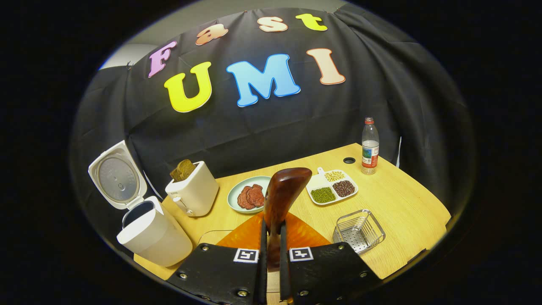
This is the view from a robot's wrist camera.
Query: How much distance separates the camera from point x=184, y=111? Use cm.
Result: It's about 62.4 centimeters away.
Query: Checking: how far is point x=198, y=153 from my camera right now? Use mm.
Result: That's 749 millimeters.
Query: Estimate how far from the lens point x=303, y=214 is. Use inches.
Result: Its depth is about 13.8 inches.
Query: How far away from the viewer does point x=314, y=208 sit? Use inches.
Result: It's 14.2 inches away.
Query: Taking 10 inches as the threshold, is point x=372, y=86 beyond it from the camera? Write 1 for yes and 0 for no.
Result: 1
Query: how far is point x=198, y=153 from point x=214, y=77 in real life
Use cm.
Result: Close to 52.4 centimeters.
